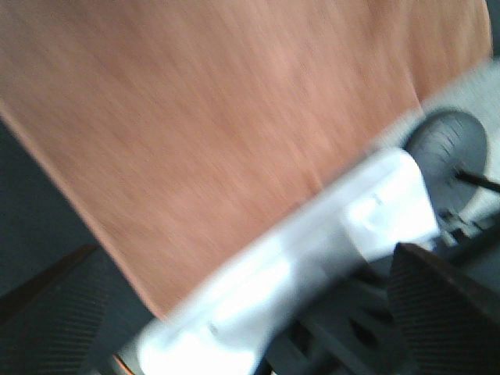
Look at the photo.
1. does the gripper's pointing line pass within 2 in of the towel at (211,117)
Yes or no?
Yes
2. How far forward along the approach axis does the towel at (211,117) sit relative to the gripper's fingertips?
5.3 in in the pointing direction.
